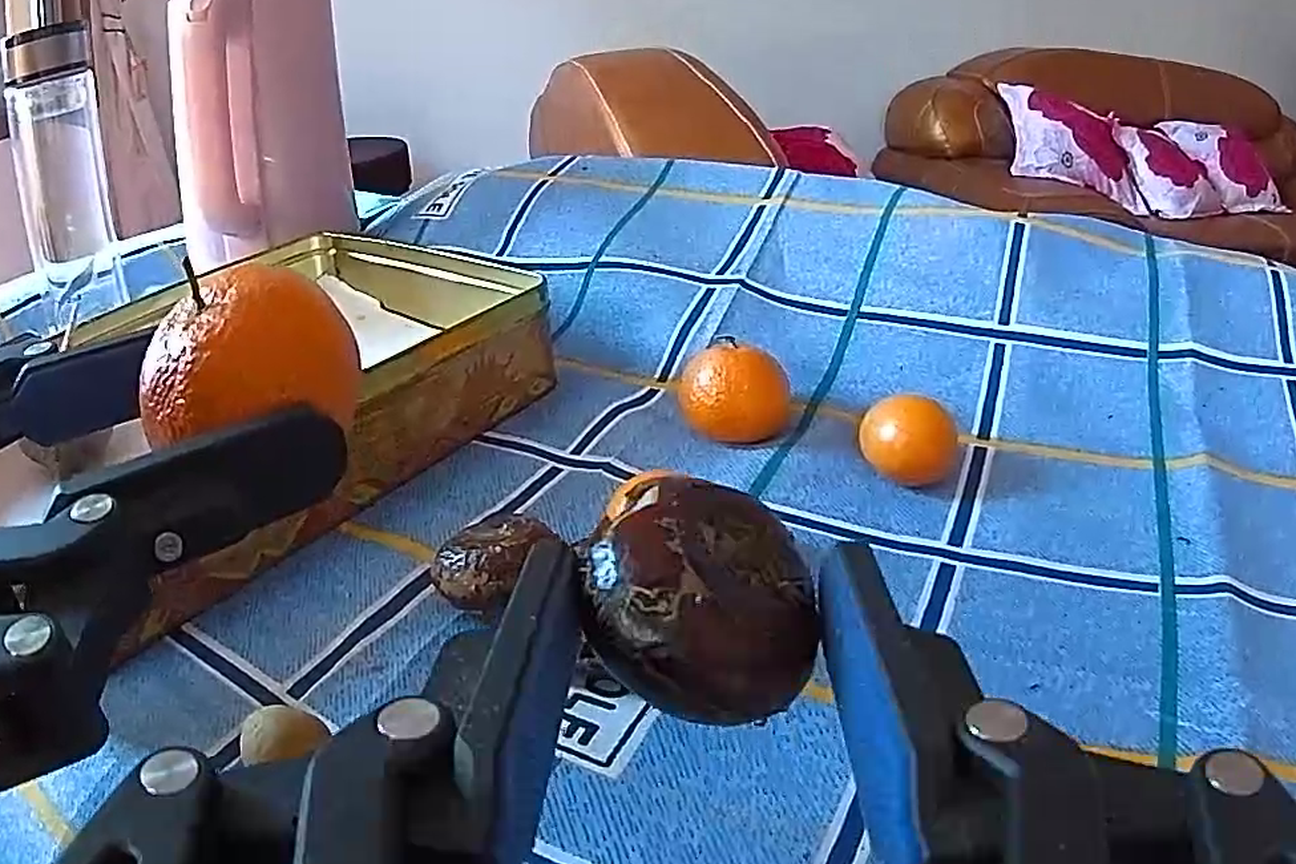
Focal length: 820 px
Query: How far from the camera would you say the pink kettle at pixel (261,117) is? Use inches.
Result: About 18.4 in.
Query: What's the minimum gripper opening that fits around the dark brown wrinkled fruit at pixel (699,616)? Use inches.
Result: About 1.4 in.
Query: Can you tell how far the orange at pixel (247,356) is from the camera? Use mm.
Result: About 127 mm.
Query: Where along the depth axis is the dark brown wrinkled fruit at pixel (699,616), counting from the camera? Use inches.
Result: About 4.1 in.
